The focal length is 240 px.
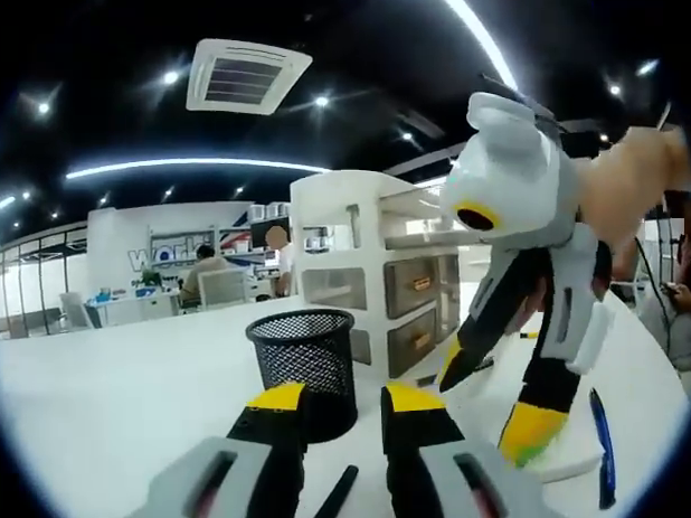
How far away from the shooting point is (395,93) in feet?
7.714

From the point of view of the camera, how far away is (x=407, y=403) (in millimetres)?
83

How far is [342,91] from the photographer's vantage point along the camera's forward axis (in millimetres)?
2242

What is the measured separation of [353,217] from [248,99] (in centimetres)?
227.2

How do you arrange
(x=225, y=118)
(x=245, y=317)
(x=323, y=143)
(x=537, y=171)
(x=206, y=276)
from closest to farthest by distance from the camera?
(x=537, y=171), (x=245, y=317), (x=206, y=276), (x=225, y=118), (x=323, y=143)

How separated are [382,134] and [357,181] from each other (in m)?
3.732

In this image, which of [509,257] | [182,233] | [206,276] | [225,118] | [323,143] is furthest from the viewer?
[182,233]

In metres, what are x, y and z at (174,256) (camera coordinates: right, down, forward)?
(-3.498, -0.104, 3.941)

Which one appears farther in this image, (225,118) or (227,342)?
(225,118)

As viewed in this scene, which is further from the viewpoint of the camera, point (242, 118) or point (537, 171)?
point (242, 118)

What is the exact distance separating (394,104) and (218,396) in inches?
131.58

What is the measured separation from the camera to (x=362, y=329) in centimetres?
25.1

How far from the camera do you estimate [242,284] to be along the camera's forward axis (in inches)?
75.67

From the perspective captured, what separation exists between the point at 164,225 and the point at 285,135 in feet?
10.259

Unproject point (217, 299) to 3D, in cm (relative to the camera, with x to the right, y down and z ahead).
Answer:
(-111.6, 33.6, 182.3)

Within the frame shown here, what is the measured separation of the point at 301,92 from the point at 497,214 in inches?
110.91

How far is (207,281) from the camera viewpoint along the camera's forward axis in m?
1.774

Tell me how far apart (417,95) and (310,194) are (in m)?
3.042

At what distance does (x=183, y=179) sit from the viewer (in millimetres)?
3473

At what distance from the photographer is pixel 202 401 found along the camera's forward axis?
202 millimetres

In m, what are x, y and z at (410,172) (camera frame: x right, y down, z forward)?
(1.439, -1.921, 4.862)

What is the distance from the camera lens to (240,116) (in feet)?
7.543
